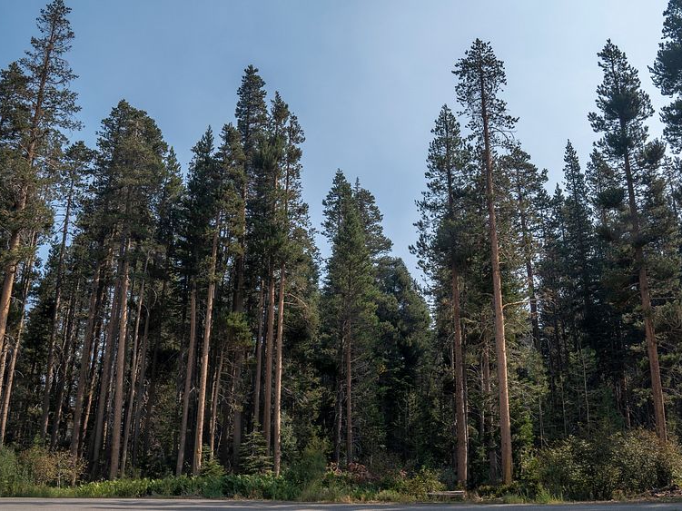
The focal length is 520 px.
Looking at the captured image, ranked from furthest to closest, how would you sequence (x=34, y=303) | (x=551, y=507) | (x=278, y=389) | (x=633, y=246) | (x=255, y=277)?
(x=34, y=303), (x=255, y=277), (x=278, y=389), (x=633, y=246), (x=551, y=507)

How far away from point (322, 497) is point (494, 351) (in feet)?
41.8

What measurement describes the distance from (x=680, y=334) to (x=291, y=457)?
73.0ft

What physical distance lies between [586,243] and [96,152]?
3680 cm

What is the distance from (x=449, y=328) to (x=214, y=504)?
52.7ft

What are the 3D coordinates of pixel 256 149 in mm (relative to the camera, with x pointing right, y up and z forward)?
(-4723, 6009, 29634)

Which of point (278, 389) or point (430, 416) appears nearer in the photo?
point (278, 389)

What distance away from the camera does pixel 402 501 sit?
1542cm

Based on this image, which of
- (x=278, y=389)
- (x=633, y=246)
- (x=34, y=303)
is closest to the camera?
(x=633, y=246)

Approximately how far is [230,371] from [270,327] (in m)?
8.27

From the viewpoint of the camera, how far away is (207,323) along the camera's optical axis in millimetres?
25973

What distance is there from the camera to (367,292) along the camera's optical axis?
33970 mm

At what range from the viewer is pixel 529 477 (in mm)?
16206

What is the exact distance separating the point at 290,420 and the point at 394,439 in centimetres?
1269

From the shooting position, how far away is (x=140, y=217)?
27.3 meters

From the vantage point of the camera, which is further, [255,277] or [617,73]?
[255,277]

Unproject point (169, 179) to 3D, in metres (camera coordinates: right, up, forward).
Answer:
(-9.71, 4.35, 30.28)

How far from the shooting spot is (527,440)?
88.9ft

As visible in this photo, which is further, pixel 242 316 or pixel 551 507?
pixel 242 316

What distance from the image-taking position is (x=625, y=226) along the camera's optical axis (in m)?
21.5

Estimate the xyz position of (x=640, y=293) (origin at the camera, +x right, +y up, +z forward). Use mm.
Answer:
(13131, -1673, 21595)

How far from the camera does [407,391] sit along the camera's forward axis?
43.6m

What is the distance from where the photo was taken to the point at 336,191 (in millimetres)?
41512
